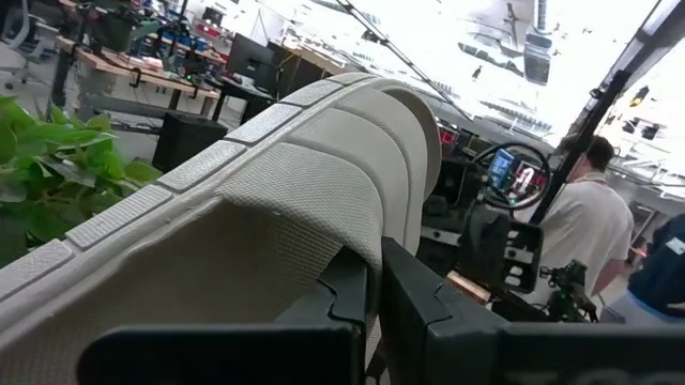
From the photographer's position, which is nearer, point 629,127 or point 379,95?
point 379,95

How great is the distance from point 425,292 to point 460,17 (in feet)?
15.286

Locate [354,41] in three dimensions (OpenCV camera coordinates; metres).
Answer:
(0.122, -1.952, 4.364)

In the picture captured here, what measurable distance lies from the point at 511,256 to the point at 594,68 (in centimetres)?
400.5

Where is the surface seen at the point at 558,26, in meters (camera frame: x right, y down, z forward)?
(1.930, -1.536, 3.106)

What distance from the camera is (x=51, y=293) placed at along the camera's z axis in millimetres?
79

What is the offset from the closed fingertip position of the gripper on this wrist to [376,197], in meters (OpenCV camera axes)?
(0.000, -0.019, 0.001)

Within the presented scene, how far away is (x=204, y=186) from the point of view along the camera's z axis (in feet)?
0.323

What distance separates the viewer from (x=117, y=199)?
269 millimetres

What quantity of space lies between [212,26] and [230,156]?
463.6 centimetres

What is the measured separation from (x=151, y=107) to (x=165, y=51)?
53.4 cm

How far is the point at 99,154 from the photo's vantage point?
264mm

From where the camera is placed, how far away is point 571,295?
53.12 inches

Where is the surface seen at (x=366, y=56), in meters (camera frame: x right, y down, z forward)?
(0.272, -1.774, 4.395)

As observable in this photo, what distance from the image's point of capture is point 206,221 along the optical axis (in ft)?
0.324

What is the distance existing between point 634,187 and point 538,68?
1978 millimetres

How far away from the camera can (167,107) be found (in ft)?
11.372

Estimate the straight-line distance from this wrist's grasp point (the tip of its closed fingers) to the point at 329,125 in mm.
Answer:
47

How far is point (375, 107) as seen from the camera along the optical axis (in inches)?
5.41

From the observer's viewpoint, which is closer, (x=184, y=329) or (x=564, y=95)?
(x=184, y=329)

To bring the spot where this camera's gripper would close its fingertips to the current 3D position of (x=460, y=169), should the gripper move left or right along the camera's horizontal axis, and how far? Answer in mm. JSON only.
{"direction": "right", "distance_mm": 97}

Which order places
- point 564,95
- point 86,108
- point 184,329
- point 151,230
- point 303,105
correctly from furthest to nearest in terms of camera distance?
point 564,95, point 86,108, point 303,105, point 151,230, point 184,329

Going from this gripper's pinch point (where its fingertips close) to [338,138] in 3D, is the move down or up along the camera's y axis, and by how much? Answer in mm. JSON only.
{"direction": "up", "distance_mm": 38}

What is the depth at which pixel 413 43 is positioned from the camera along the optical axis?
13.929 feet

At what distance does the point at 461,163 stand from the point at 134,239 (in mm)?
288

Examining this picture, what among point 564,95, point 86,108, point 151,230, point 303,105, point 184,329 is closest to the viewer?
point 184,329

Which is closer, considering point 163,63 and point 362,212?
point 362,212
